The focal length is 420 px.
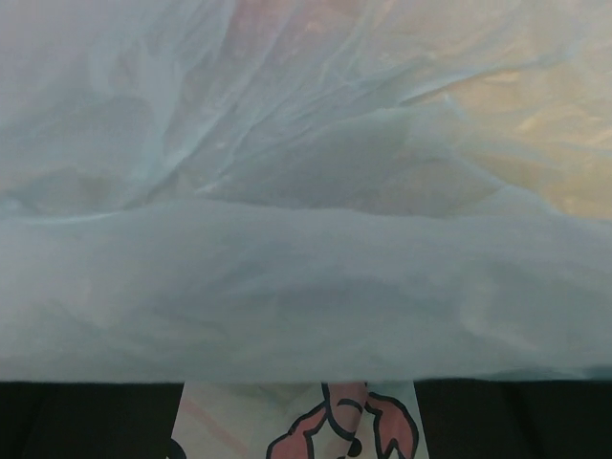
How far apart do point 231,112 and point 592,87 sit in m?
0.168

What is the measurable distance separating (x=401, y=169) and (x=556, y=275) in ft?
0.253

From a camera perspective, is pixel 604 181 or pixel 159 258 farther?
pixel 604 181

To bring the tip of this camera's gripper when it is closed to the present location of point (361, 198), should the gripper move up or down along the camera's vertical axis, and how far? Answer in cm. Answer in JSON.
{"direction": "up", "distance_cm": 3.2}

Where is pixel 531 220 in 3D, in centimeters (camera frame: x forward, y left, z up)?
(18.7, -10.3, 0.4)

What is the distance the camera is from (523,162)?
18.9 centimetres

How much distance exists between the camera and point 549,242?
0.587 feet

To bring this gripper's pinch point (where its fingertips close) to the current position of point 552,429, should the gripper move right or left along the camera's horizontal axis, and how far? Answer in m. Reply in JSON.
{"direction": "right", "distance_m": 0.036}

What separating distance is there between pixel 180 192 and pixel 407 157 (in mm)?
99

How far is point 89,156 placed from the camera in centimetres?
17.1

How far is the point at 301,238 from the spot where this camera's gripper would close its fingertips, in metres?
0.023

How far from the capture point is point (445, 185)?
18.5 centimetres

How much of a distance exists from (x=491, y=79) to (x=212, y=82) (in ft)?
0.407

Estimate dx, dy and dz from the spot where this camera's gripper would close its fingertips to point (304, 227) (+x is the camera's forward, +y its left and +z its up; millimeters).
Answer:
(22, -2, 20)

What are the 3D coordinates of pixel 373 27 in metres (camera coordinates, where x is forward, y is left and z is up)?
(0.180, -0.029, 0.088)

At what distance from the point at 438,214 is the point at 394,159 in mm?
32

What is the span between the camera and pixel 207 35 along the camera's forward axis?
0.174 meters

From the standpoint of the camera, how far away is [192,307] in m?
0.139

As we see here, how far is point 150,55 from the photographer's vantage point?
0.571 feet

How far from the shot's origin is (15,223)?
0.545 ft

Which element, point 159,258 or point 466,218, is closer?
point 159,258

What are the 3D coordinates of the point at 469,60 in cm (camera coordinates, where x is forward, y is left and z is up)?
(18.5, -7.3, 7.6)

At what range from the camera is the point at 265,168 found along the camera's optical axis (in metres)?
0.176

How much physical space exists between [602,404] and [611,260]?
0.535ft
